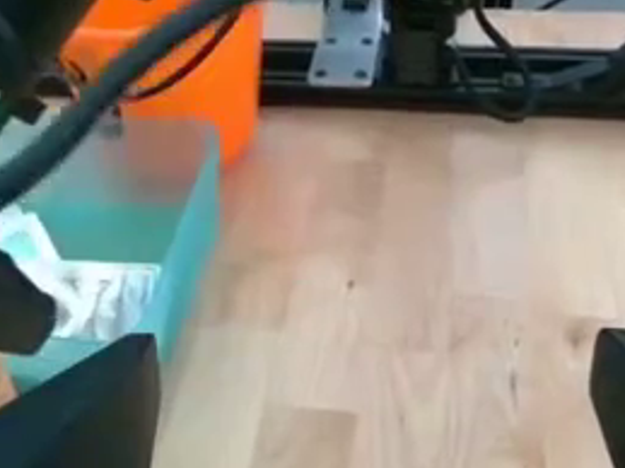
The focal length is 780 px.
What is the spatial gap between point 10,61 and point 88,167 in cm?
26.7

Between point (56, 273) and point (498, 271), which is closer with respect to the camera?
point (56, 273)

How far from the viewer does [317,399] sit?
40.7 cm

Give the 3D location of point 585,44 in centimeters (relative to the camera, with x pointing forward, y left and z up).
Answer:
(65.1, -22.7, 15.8)

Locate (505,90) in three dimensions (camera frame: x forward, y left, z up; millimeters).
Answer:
(586, -144, 108)

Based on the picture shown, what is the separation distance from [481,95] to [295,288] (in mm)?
226

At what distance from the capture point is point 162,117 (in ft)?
1.614

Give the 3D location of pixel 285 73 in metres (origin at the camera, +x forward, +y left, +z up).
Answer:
(0.624, 0.022, 0.128)

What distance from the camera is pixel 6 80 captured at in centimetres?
26.2

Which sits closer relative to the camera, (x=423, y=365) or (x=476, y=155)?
(x=423, y=365)

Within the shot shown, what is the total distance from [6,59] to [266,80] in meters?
0.364

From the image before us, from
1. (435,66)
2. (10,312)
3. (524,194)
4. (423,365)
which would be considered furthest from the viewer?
(435,66)

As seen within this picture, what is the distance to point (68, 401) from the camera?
8.2cm

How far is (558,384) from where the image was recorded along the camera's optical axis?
1.335ft

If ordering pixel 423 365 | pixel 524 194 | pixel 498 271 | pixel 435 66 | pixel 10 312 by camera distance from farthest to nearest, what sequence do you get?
pixel 435 66 > pixel 524 194 > pixel 498 271 > pixel 423 365 > pixel 10 312

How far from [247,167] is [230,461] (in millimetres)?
238

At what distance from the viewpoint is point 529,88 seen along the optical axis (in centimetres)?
57.8

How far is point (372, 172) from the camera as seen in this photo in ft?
1.799

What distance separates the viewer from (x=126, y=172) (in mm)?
518

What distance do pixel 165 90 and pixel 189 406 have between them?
0.200 m

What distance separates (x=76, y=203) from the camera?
530 mm

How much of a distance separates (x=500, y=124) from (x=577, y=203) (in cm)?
10.0
